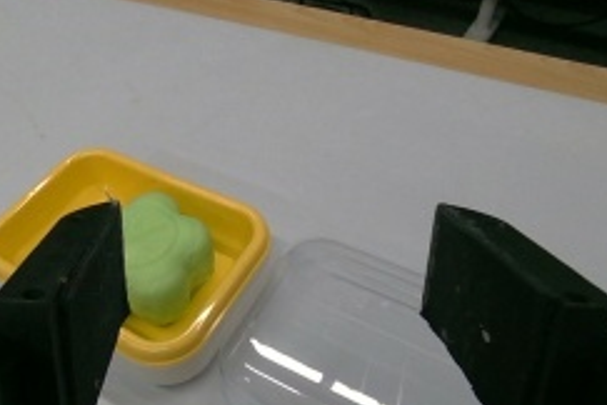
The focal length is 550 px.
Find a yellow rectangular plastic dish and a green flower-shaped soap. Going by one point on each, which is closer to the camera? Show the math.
Yellow rectangular plastic dish: pixel (98, 176), depth ~ 30.9 cm
Green flower-shaped soap: pixel (168, 253), depth ~ 24.1 cm
Depths: 24.1 < 30.9
Closer to the camera: green flower-shaped soap
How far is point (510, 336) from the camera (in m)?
0.077
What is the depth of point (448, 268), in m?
0.095
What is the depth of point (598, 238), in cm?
28.2
